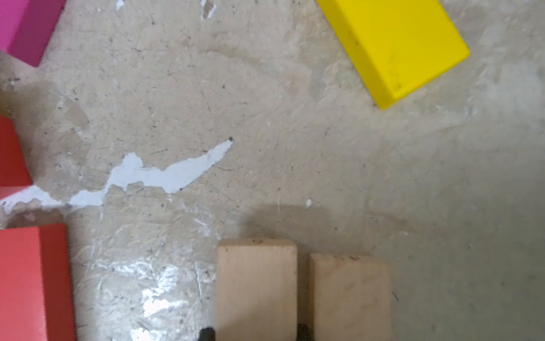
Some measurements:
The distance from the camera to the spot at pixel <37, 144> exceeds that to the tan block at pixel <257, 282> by 26 mm.
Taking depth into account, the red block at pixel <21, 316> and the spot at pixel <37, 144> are 63 mm apart.
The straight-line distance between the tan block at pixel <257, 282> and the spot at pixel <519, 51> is 123 mm.
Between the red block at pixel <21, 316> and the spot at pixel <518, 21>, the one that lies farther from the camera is the spot at pixel <518, 21>.
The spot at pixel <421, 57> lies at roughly 99 mm from the camera.
